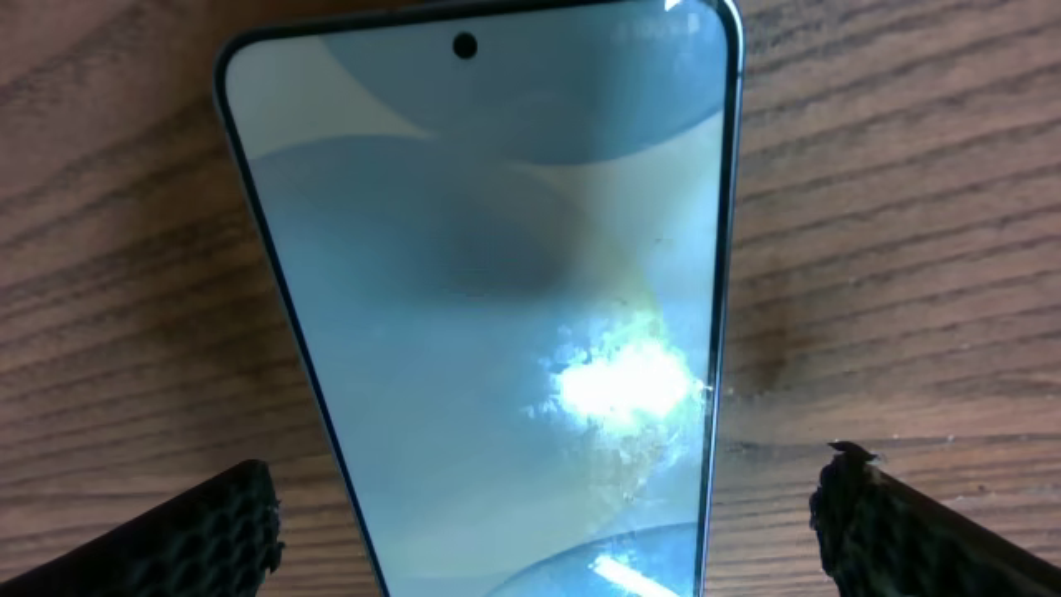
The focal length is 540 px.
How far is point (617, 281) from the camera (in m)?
0.090
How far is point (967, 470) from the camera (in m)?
0.118
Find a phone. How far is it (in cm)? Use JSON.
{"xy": [484, 146], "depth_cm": 8.0}
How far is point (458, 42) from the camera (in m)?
0.074
